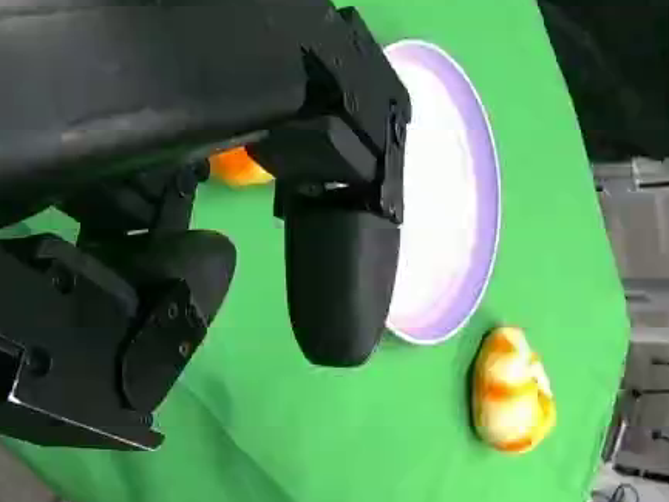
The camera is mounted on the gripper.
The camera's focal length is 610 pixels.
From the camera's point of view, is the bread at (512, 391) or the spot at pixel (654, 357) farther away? the spot at pixel (654, 357)
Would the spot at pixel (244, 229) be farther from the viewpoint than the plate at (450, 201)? no
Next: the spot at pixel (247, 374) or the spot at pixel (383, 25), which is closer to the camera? the spot at pixel (247, 374)
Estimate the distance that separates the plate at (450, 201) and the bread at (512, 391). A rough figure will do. 16 cm
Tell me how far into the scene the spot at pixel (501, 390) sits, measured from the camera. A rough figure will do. 47 cm
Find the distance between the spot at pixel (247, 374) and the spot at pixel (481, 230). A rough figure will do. 24 cm
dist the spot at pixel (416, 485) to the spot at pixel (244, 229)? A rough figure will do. 24 cm
